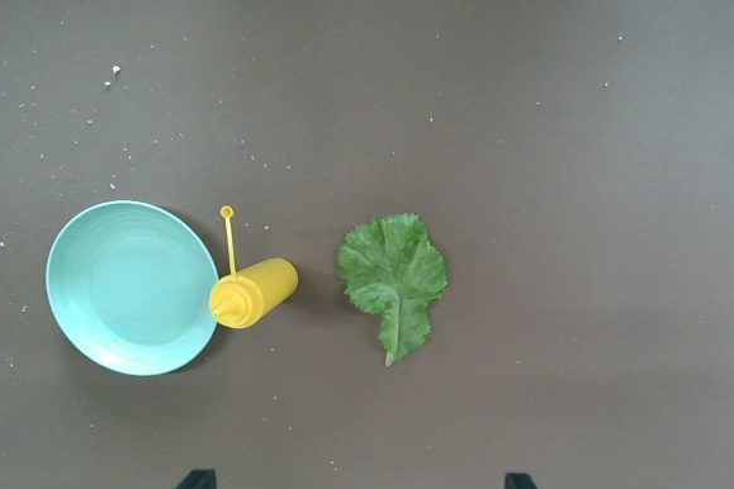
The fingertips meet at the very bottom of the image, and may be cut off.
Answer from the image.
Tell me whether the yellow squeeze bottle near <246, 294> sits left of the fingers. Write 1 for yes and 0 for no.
1
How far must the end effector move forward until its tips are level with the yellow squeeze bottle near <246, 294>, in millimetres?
Close to 257 mm.
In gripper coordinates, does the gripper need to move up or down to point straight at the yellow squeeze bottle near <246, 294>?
Go up.
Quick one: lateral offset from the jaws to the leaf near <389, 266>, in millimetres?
6 mm right, more or less.
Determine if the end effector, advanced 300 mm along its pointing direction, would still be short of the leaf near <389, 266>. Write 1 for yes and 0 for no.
1
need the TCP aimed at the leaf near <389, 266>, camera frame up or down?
Go up to aim at the leaf near <389, 266>.
